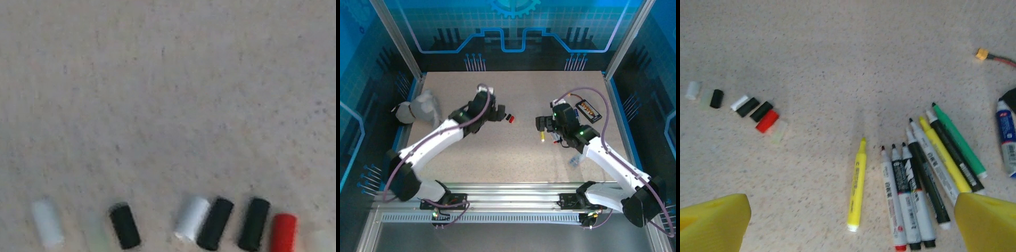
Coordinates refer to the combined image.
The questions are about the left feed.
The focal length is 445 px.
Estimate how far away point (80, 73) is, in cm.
37.9
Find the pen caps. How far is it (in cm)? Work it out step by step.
Position in the image: (214, 224)
Edges: (204, 249), (224, 198)
Size in pixels = sqrt((224 - 204)^2 + (249 - 198)^2) = 55 px
True size: about 3.9 cm
Distance = focal length * true size / size in pixels = 445 * 3.9 / 55 = 31.6 cm
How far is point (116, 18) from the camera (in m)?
0.406
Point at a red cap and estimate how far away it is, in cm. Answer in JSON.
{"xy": [283, 242], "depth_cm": 30.2}
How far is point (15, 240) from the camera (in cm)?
31.7
